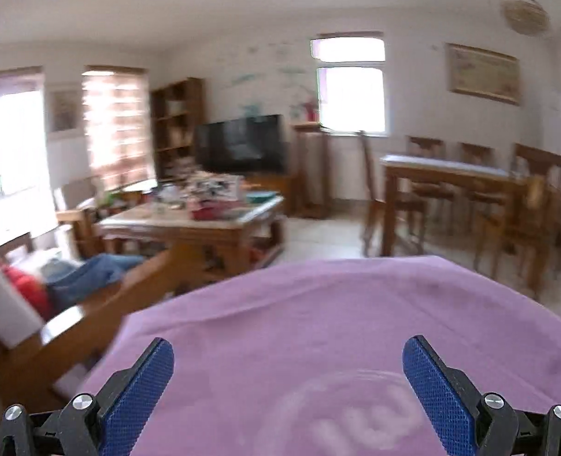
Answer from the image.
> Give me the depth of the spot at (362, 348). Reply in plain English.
Depth: 250 mm.
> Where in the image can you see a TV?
(242, 144)
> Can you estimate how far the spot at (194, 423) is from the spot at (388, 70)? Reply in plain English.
Estimated: 3623 mm.
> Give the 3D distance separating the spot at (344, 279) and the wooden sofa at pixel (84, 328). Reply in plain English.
Roughly 642 mm.
